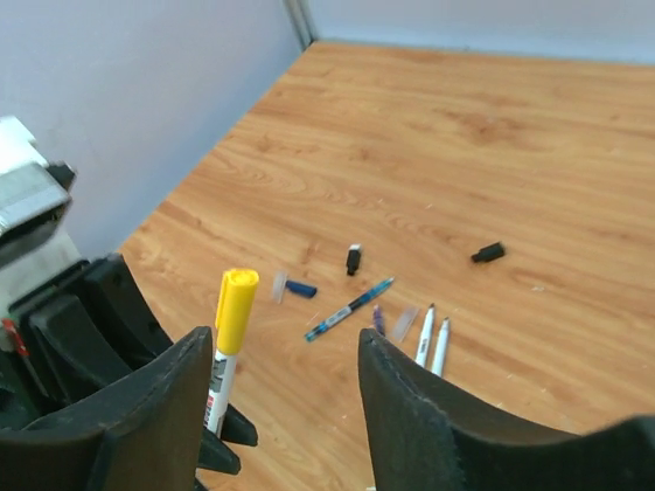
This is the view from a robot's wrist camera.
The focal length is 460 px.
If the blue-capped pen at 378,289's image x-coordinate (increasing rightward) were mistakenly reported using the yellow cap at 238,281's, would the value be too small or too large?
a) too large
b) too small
b
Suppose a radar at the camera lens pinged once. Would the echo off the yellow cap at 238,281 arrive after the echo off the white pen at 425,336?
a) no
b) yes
a
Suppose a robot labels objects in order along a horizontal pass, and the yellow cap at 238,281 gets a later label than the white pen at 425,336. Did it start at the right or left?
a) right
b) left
a
